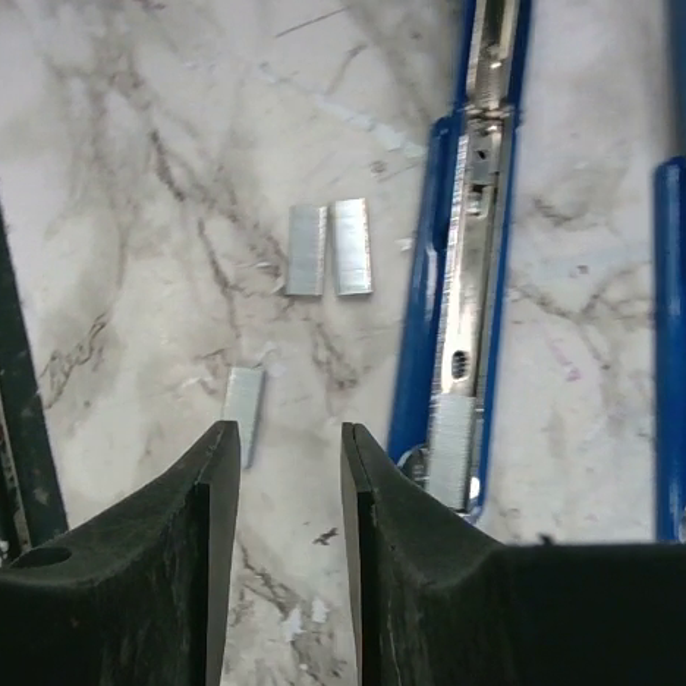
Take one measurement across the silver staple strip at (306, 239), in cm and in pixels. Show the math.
True size ≈ 3.3 cm
Edge pixels: (303, 294), (309, 205)
Apparent size = √((309 - 303)² + (294 - 205)²) = 89 px
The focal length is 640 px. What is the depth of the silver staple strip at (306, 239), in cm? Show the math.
Distance = focal length × true size / apparent size = 640 × 3.3 / 89 = 23.7 cm
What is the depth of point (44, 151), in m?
0.250
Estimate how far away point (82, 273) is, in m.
0.245
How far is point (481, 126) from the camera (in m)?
0.213
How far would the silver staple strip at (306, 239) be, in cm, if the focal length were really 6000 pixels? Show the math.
Distance = focal length × true size / apparent size = 6000 × 3.3 / 89 = 222.5 cm
